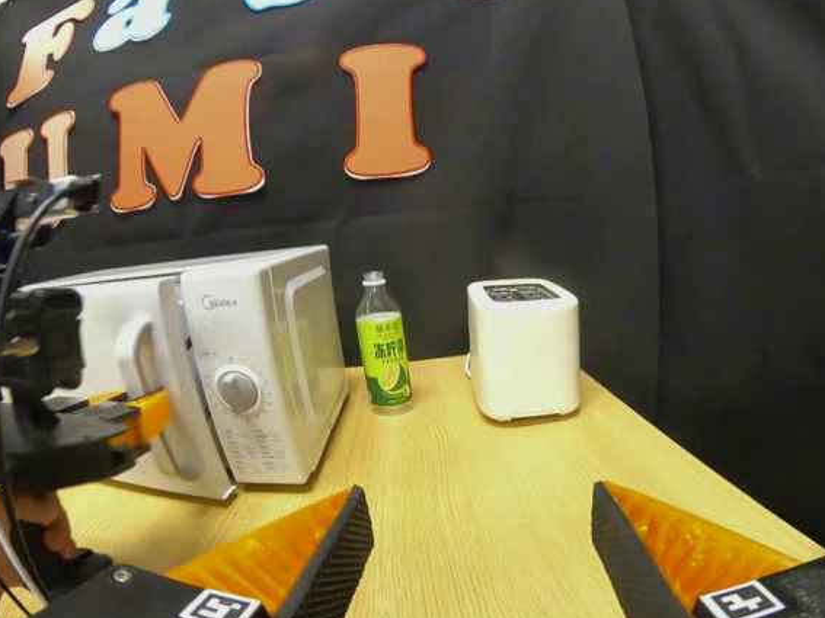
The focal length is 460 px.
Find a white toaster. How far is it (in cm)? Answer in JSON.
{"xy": [525, 346], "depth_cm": 50.4}
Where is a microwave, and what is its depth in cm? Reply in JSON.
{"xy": [262, 361], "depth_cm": 36.3}
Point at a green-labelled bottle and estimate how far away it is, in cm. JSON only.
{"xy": [381, 346], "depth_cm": 57.4}
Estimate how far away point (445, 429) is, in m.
0.521
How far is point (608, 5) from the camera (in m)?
0.830
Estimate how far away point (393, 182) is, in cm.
82.6
